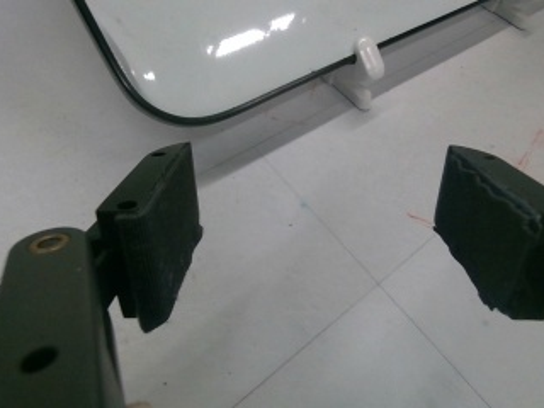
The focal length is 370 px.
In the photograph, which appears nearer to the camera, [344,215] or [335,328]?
[335,328]

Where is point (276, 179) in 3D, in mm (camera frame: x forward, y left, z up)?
(185, -2, 12)

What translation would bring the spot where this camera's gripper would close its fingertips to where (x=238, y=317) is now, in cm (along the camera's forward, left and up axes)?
(4.1, 2.5, -5.0)

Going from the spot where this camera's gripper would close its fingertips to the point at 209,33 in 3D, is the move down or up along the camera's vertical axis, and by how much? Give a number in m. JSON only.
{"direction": "up", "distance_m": 0.068}

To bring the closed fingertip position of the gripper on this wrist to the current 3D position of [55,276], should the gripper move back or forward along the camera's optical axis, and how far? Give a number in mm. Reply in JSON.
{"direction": "back", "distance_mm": 41}

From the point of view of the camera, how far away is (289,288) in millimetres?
156

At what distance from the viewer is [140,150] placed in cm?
19.0

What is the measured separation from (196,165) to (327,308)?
3.67 inches

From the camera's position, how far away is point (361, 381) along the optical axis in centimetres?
13.7

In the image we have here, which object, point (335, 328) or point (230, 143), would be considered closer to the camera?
point (335, 328)

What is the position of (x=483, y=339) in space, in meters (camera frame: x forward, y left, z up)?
(0.148, -0.089, -0.057)

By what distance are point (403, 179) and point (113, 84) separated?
169 mm

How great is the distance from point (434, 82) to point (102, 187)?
20.6 centimetres

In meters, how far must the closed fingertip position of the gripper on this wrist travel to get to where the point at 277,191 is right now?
0.07

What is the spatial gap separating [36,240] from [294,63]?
137 mm

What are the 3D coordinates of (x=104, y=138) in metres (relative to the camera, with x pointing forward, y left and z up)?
(0.193, 0.085, 0.033)

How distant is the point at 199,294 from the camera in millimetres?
152

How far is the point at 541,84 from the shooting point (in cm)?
24.1

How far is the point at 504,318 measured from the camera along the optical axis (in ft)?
0.50

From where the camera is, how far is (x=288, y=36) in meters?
0.17

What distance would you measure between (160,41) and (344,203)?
10.7 cm

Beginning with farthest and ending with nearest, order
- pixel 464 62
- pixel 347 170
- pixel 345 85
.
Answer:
1. pixel 464 62
2. pixel 345 85
3. pixel 347 170

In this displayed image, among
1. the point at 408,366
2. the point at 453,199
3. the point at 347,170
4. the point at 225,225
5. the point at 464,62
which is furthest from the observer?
the point at 464,62

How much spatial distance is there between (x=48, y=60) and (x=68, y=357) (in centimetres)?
22.1

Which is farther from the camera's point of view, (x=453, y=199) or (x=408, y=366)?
(x=408, y=366)

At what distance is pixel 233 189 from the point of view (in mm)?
180

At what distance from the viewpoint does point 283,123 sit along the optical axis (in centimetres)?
20.5
